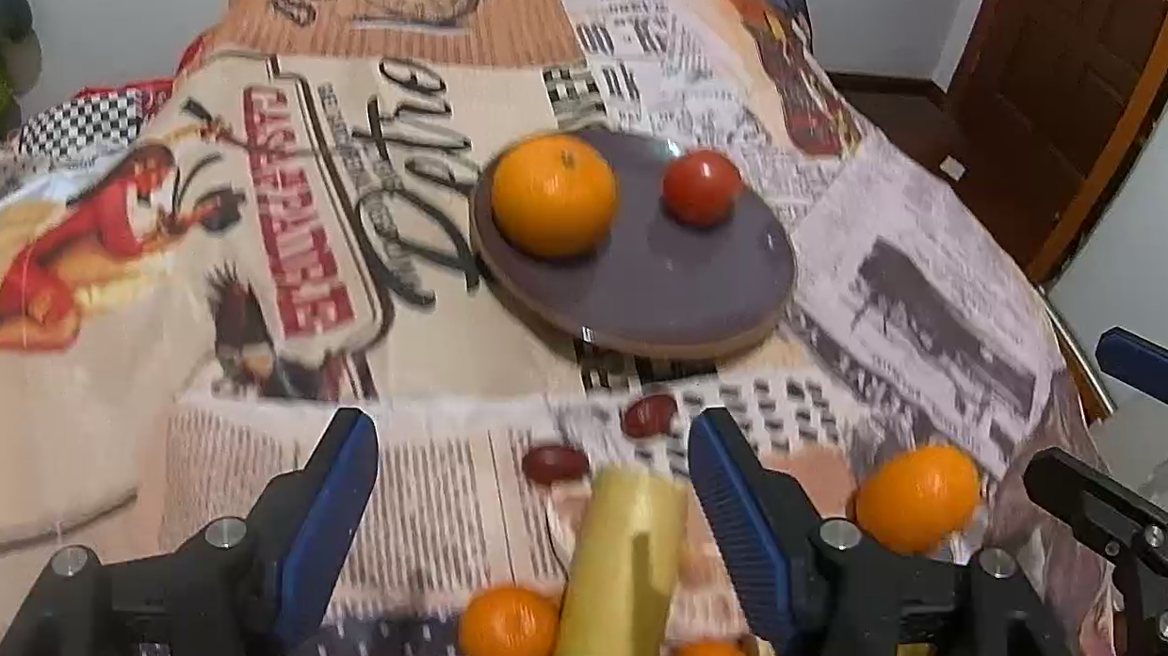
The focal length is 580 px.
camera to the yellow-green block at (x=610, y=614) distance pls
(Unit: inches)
The camera is 6.3 inches from the yellow-green block at (x=610, y=614).
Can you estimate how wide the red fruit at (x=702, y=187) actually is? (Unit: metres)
Just about 0.047 metres.
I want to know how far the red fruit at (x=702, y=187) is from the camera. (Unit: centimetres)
The red fruit at (x=702, y=187) sits about 33.3 centimetres away.
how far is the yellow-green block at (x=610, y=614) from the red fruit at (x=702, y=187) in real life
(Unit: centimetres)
I'd say 24.6 centimetres.
